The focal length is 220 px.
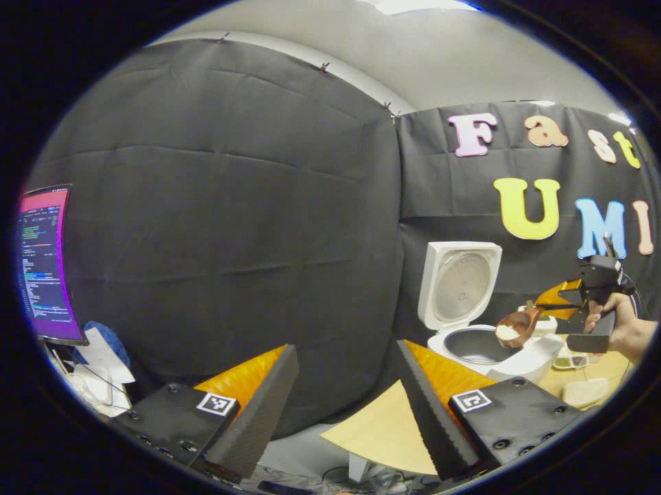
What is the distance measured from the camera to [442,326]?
1.705ft

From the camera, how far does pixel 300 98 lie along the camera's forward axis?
0.772m

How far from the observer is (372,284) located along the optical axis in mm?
1095

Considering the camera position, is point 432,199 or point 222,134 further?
point 432,199

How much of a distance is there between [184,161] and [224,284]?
452 millimetres

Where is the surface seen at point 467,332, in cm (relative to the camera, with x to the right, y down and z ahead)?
(38.1, 27.3, 48.8)

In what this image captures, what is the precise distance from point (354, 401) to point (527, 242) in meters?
1.365

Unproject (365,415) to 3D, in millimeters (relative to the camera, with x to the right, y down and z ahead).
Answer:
(65, 386, 315)

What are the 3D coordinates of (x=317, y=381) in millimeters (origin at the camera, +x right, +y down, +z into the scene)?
(-69, 706, 847)

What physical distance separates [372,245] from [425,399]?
1.041 metres

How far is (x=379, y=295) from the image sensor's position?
112.5cm

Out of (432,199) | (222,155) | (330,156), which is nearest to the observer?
(222,155)

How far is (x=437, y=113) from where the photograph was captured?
105.5cm

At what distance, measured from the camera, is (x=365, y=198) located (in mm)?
1070

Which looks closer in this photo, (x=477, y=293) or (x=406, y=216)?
(x=477, y=293)

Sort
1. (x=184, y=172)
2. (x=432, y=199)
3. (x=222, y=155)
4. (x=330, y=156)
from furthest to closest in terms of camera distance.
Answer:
1. (x=432, y=199)
2. (x=330, y=156)
3. (x=222, y=155)
4. (x=184, y=172)

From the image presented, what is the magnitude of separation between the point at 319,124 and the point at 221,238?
2.322ft

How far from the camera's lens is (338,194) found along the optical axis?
0.944 meters

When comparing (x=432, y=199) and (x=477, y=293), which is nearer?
(x=477, y=293)

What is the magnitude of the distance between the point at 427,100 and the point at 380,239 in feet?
9.615

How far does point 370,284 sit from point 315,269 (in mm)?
356

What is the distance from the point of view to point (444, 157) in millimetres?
1043

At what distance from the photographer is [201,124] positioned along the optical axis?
0.511 m
